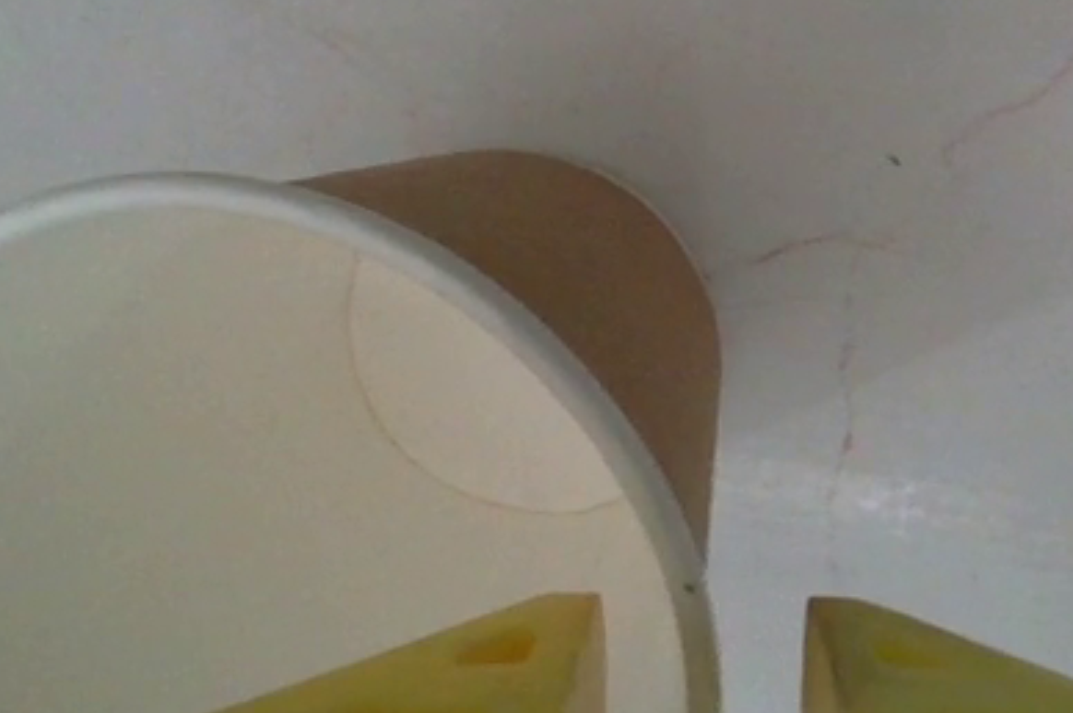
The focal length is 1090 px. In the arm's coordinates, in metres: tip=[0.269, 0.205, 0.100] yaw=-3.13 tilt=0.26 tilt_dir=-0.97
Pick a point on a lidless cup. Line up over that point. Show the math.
Lidless cup: pixel (228, 426)
Spot straight below the gripper: (706, 648)
Gap right in the image: about -0.072 m
Gap up in the image: about -0.003 m
Image right, in the arm's axes = (cos(yaw), sin(yaw)) = (cos(-3.13), sin(-3.13)) = (-1.000, -0.012)
Image up, in the arm's axes = (-sin(yaw), cos(yaw)) = (0.012, -1.000)
Move = gap right * image right + gap up * image up = -0.072 * (-1.000, -0.012) + (-0.003) * (0.012, -1.000) = (0.072, 0.004) m
Target = tip + move = (0.269, 0.205) + (0.072, 0.004) = (0.341, 0.209) m
Distance to move = sqrt(0.072^2 + 0.004^2) = 0.072 m
Lined up to begin with (within 0.02 m)? 0.072 >= 0.02, so no
